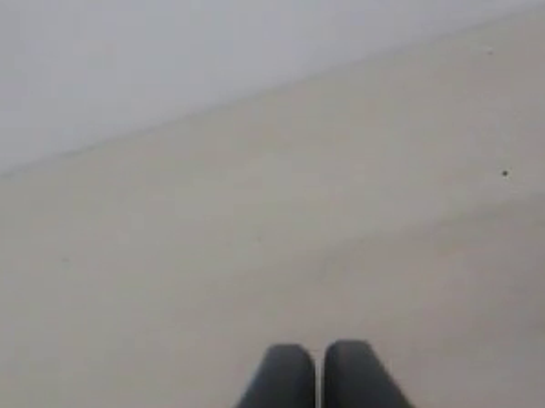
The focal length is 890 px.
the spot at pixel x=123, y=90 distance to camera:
65.4cm.
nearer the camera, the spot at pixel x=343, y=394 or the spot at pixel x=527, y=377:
The spot at pixel x=343, y=394.
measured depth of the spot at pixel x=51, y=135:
67.1cm.
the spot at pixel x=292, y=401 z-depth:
9.8cm.
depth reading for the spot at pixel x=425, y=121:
55.8cm.
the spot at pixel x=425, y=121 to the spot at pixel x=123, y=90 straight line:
22.7cm.
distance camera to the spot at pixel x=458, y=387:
36.7cm.
